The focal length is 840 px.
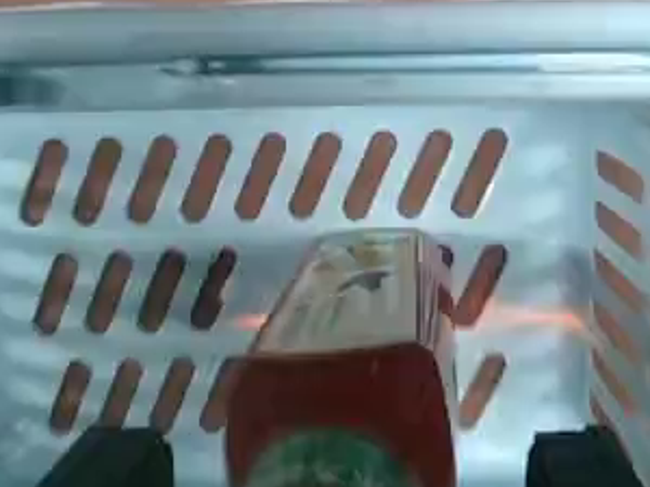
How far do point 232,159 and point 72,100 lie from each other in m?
0.174

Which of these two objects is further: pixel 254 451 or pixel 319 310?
pixel 319 310

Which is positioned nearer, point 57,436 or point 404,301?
point 404,301

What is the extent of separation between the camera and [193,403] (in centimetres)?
36.8

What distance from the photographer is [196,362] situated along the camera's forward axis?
0.362 meters

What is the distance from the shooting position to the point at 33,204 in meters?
0.349

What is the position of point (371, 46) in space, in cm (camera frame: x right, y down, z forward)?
(0.8, -3.5, 14.5)

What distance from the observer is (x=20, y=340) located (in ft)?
1.202

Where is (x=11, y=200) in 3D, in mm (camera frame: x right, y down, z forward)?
(-125, -18, 349)

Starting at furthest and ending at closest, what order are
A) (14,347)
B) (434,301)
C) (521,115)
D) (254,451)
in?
(14,347), (521,115), (434,301), (254,451)

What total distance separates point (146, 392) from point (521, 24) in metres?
0.272

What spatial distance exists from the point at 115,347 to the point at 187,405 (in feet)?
0.128

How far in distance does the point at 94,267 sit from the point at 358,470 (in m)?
0.198

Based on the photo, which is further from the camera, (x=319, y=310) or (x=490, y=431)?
(x=490, y=431)

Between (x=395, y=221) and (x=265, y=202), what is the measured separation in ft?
0.173

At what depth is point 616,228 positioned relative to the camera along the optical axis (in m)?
0.284

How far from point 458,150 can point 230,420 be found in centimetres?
15.0

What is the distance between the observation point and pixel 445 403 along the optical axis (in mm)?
221

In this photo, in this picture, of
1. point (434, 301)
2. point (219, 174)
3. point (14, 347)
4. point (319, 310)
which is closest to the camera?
point (319, 310)

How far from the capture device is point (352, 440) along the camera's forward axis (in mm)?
200

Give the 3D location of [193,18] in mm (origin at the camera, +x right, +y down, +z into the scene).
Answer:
(-23, -40, 148)

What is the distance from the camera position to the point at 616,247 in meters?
0.286

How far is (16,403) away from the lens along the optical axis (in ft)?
1.230
